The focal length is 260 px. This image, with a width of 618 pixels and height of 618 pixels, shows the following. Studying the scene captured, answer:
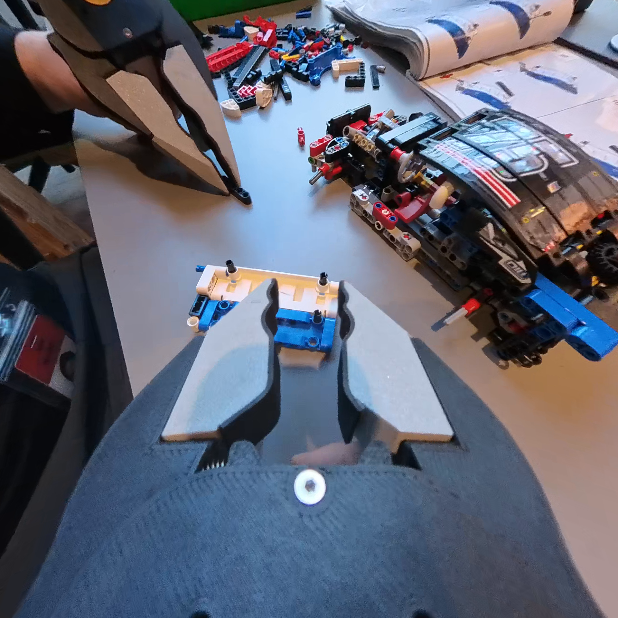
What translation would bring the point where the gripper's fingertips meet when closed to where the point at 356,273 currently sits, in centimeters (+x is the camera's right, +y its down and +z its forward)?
(3.6, -1.3, 4.1)

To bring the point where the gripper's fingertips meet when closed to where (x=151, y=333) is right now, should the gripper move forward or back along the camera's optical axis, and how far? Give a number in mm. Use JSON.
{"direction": "forward", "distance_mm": 27}

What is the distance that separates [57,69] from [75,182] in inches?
61.58

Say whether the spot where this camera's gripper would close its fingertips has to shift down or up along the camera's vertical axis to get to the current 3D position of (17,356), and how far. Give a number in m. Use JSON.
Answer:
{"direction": "down", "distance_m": 0.048}

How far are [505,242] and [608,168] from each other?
0.696 feet

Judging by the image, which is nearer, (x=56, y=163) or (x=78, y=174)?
(x=56, y=163)

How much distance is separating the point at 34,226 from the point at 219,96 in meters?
0.827

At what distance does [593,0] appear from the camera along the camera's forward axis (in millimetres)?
359

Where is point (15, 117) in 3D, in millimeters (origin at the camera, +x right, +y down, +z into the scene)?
(-280, -183, 247)

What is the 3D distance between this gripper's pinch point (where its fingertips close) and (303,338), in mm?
34

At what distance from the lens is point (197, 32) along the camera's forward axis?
1.219 ft

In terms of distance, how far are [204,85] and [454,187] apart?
0.677ft

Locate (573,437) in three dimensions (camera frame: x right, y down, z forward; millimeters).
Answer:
(144, 70, 141)

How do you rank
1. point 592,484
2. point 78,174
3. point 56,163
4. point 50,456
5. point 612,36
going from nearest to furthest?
1. point 592,484
2. point 50,456
3. point 612,36
4. point 56,163
5. point 78,174

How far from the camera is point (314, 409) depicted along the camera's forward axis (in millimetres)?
154

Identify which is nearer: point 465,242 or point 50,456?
point 465,242

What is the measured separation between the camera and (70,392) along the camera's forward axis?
0.709 ft

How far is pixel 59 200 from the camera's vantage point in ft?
4.180

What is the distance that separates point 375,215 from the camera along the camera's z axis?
0.199 m

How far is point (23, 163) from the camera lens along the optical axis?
1165 mm

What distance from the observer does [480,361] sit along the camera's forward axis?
16.2cm

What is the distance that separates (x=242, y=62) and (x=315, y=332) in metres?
0.395

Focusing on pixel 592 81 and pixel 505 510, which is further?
pixel 592 81

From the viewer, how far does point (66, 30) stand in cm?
16.4

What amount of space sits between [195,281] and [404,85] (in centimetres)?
33.0

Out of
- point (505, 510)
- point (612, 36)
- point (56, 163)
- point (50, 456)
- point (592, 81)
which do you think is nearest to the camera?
point (505, 510)

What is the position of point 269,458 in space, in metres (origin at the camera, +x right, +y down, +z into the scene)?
(-0.022, 0.083, 0.144)
